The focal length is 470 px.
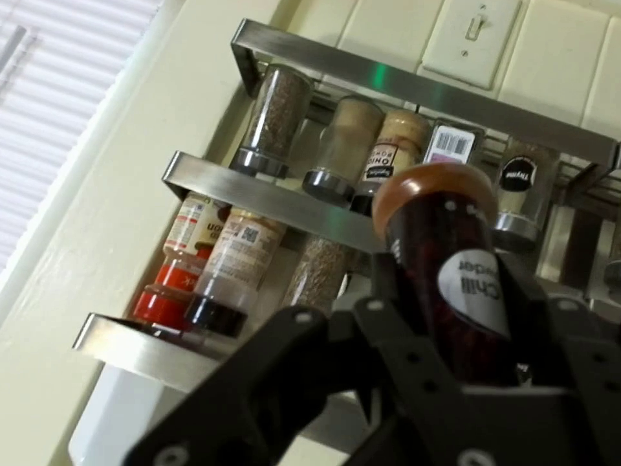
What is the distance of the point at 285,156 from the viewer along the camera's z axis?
41.1cm

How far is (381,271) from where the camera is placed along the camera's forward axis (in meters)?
0.147

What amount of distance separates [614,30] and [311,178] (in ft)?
1.191

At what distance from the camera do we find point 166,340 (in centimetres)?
32.7

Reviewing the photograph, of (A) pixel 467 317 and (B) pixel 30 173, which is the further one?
(B) pixel 30 173

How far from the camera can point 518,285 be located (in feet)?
0.444

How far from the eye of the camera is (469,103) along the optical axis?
1.181ft

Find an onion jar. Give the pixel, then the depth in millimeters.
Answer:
(394, 151), 388 millimeters

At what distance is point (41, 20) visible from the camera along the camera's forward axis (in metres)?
0.598

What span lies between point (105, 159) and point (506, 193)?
0.338m

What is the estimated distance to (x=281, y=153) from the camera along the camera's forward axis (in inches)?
16.00

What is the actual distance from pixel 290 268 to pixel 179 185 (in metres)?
0.119

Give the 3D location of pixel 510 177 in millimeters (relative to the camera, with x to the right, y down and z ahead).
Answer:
(150, -42, 344)

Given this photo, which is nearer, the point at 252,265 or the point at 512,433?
the point at 512,433

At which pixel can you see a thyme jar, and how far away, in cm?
(519, 188), 33.8 cm

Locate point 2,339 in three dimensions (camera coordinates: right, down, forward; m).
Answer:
(-0.238, 0.083, 0.393)

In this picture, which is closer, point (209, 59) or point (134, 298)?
point (134, 298)

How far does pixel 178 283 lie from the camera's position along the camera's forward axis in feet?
1.214

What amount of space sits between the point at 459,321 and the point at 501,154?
1.012 feet
